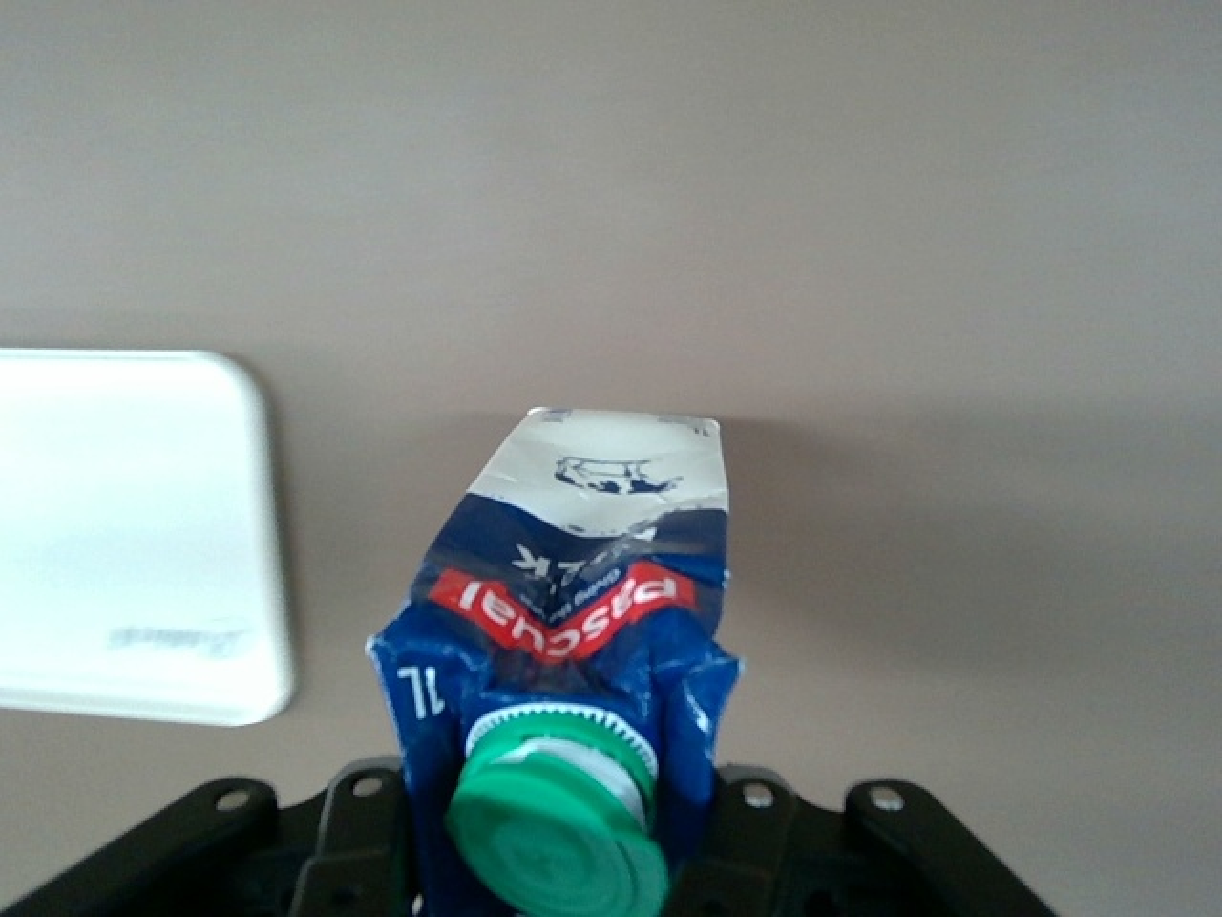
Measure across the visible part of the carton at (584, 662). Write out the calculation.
True span ≈ 5.7 cm
Edge pixels: (375, 662), (737, 662)
Apparent span = 737 - 375 = 362 px
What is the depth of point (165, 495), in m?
0.40
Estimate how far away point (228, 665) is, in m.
0.42
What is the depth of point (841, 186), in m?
0.33
